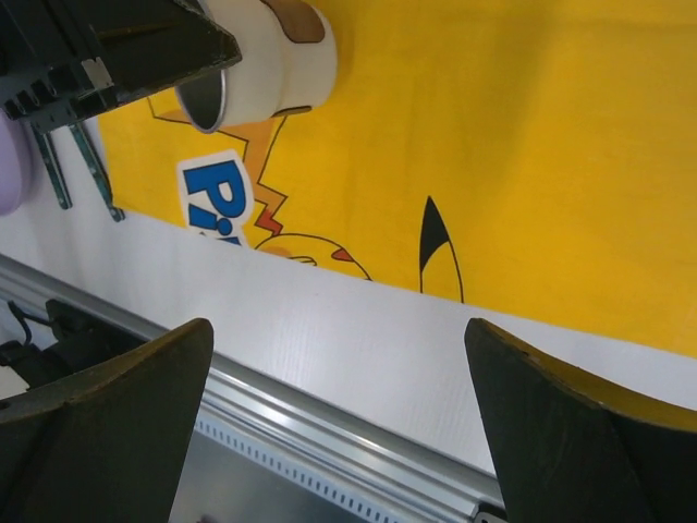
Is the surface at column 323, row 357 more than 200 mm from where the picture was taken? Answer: Yes
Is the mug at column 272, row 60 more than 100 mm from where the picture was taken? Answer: Yes
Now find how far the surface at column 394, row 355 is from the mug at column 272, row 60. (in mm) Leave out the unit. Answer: 258
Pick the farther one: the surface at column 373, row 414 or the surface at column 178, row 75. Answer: surface at column 373, row 414
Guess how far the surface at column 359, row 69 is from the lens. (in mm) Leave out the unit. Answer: 288
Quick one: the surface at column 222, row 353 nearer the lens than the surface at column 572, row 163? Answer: No
